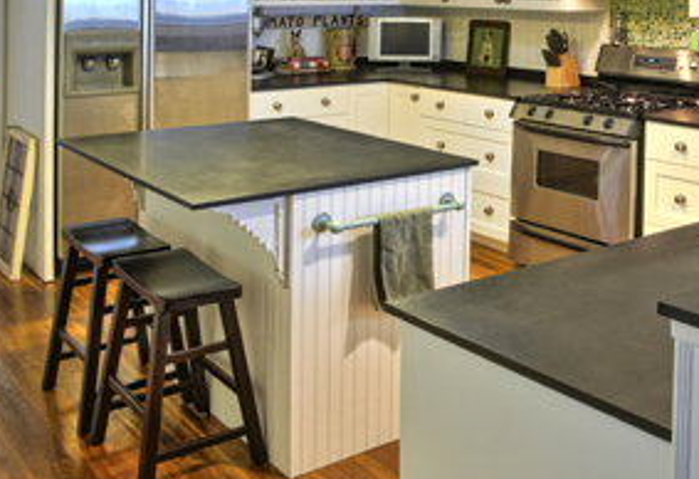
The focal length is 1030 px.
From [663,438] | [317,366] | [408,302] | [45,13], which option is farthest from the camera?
[45,13]

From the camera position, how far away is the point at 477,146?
539 centimetres

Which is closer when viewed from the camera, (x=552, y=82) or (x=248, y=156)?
(x=248, y=156)

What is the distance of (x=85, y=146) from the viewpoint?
352cm

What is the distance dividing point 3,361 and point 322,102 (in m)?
2.35

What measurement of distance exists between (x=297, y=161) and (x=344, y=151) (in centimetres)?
22

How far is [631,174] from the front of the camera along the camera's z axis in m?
4.46

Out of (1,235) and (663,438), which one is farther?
(1,235)

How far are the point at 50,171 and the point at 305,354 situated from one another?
2.61m

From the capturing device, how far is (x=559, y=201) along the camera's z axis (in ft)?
15.8

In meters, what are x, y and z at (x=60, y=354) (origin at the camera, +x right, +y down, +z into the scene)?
(-1.01, 0.40, 3.86)

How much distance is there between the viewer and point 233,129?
12.7 ft

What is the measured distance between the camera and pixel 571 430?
1532mm

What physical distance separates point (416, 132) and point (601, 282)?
12.8ft

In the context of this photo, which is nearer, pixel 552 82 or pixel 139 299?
pixel 139 299

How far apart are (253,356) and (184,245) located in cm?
56

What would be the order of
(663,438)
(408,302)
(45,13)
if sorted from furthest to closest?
(45,13), (408,302), (663,438)

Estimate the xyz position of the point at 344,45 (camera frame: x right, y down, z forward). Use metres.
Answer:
(-0.02, -1.21, 6.38)

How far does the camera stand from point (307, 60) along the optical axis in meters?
6.24

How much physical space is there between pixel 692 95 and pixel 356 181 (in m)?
2.60

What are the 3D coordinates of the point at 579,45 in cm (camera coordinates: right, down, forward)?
(126, -106, 550)

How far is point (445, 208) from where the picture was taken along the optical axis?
316 centimetres

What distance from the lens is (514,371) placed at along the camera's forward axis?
1620 mm
